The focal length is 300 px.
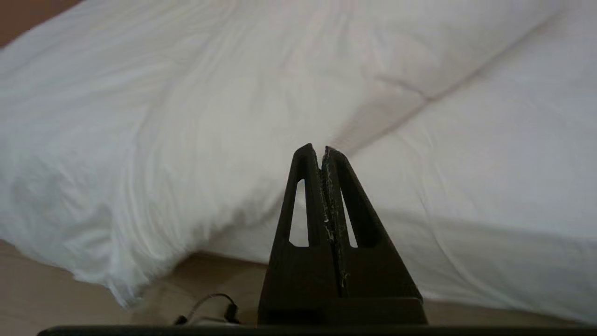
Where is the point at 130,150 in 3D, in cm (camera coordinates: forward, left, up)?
(57.2, 32.1, 3.6)

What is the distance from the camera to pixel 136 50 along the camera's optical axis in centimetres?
86.0

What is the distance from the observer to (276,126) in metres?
0.467

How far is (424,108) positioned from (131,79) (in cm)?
69.5

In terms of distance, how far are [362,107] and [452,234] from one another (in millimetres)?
220

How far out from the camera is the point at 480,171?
42.1 centimetres

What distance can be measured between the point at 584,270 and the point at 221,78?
1.995ft

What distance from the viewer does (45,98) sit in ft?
2.608

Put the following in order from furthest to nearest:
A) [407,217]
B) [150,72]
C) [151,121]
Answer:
1. [150,72]
2. [151,121]
3. [407,217]

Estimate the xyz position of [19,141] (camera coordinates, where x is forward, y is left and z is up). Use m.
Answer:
(0.716, 0.671, 0.065)

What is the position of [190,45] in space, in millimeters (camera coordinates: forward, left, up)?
(794, 286, 327)

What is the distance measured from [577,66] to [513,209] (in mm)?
296

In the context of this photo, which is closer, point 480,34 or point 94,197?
point 480,34

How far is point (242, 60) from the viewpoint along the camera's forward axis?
1.779ft

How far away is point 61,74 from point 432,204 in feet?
3.376

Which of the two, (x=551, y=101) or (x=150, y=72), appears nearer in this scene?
(x=551, y=101)

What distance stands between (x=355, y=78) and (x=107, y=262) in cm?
69.4

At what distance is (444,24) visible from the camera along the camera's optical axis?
0.436m

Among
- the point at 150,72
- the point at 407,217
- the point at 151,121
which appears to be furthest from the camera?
the point at 150,72

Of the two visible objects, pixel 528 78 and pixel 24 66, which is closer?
pixel 528 78

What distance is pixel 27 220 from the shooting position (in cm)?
78.2

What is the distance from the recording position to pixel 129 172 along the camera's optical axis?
56.4 cm

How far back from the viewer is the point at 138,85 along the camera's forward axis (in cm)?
72.6
